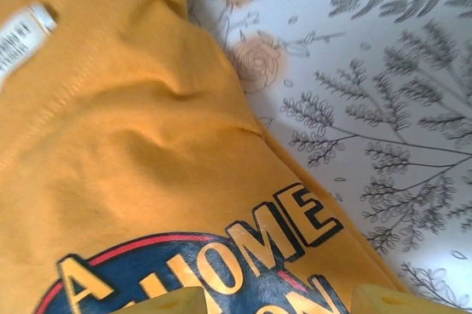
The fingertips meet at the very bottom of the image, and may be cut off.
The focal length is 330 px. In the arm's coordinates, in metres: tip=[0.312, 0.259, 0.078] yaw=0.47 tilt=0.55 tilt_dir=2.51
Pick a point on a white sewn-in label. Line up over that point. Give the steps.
White sewn-in label: at (25, 31)
Spot straight below the gripper: (302, 271)
Gap right in the image: about -0.117 m
Gap up in the image: about 0.102 m
Image right, in the arm's axes = (cos(yaw), sin(yaw)) = (cos(0.47), sin(0.47)) = (0.892, 0.453)
Image up, in the arm's axes = (-sin(yaw), cos(yaw)) = (-0.453, 0.892)
Move = gap right * image right + gap up * image up = -0.117 * (0.892, 0.453) + 0.102 * (-0.453, 0.892) = (-0.151, 0.038) m
Target = tip + move = (0.312, 0.259) + (-0.151, 0.038) = (0.161, 0.297) m
Length of the move = sqrt((-0.151)^2 + 0.038^2) = 0.156 m
Lined up before moving (within 0.02 m)? 0.156 >= 0.02, so no
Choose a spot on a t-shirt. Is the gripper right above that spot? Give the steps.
T-shirt: at (146, 186)
Spot straight below the gripper: (302, 271)
Gap right in the image: about -0.062 m
Gap up in the image: about 0.034 m
Image right, in the arm's axes = (cos(yaw), sin(yaw)) = (cos(0.47), sin(0.47)) = (0.892, 0.453)
Image up, in the arm's axes = (-sin(yaw), cos(yaw)) = (-0.453, 0.892)
Move = gap right * image right + gap up * image up = -0.062 * (0.892, 0.453) + 0.034 * (-0.453, 0.892) = (-0.071, 0.002) m
Target = tip + move = (0.312, 0.259) + (-0.071, 0.002) = (0.241, 0.261) m
Length of the move = sqrt((-0.071)^2 + 0.002^2) = 0.071 m
Lined up (within 0.02 m)? 0.071 >= 0.02, so no
